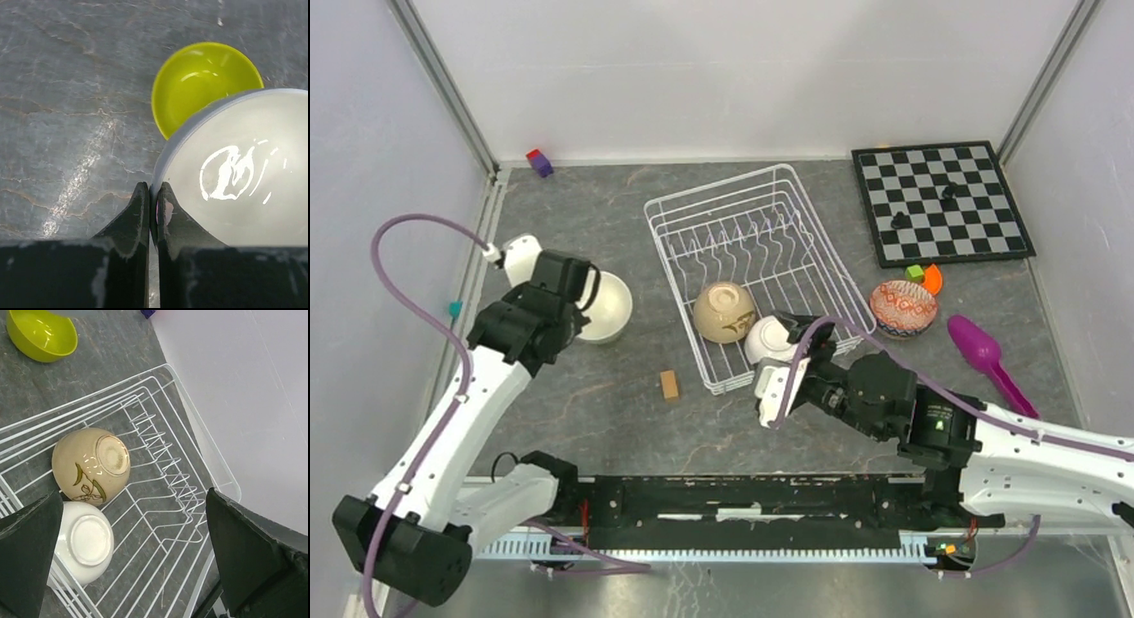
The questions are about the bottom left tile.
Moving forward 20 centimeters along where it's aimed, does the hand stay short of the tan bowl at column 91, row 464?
No

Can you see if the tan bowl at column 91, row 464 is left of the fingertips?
Yes

